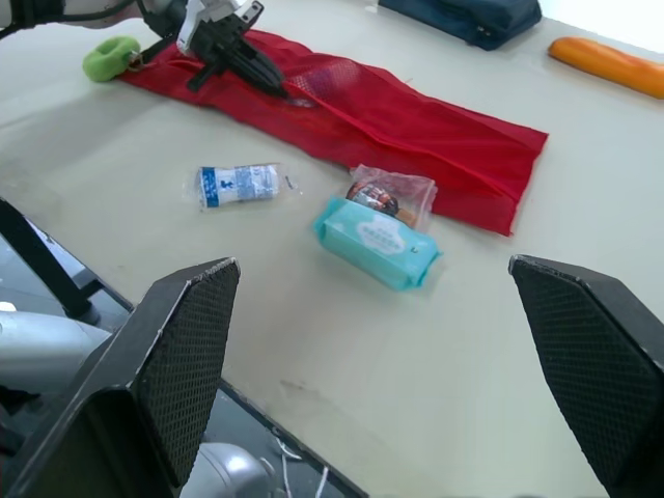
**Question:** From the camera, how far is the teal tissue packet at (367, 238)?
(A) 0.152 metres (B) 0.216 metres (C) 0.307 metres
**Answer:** (C) 0.307 metres

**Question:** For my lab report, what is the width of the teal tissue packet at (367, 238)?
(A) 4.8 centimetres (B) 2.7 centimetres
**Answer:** (A) 4.8 centimetres

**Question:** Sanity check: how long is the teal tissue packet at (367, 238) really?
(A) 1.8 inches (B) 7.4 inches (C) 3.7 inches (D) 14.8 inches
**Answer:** (C) 3.7 inches

